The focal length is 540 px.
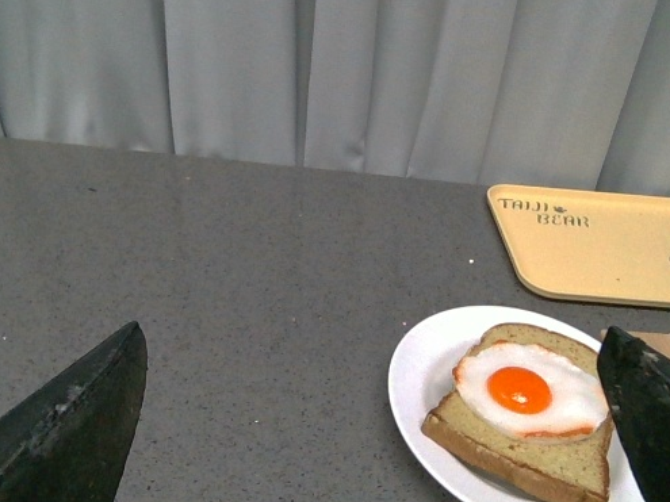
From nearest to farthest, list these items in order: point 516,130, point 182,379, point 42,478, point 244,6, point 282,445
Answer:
1. point 42,478
2. point 282,445
3. point 182,379
4. point 244,6
5. point 516,130

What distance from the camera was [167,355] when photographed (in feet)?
1.450

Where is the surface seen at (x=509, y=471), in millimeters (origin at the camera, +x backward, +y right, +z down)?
(-345, 110, 139)

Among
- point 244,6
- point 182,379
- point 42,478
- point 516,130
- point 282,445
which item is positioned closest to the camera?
point 42,478

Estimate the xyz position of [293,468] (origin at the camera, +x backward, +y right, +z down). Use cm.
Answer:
(-36.4, -2.9, 14.7)

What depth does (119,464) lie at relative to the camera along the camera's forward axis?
0.087 m

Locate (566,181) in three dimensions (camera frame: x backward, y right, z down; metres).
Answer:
(-0.725, 0.308, -0.092)

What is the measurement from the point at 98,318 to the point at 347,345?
0.221 metres

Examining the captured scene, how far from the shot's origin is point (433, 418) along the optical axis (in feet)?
1.198

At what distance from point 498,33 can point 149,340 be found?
0.504 metres

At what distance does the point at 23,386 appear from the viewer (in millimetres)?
402

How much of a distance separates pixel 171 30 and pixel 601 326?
1.955 feet

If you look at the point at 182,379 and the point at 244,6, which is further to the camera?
the point at 244,6

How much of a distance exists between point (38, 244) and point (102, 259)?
0.258ft

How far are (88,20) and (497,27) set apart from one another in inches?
19.47

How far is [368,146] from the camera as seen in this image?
29.01 inches

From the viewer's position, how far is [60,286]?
0.505 metres

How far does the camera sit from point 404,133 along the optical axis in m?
0.717

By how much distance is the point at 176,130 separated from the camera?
2.464 ft

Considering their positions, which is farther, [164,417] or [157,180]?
[157,180]

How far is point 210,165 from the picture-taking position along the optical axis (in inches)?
29.62

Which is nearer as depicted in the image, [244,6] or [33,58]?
[244,6]

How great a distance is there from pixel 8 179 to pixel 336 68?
1.450 ft
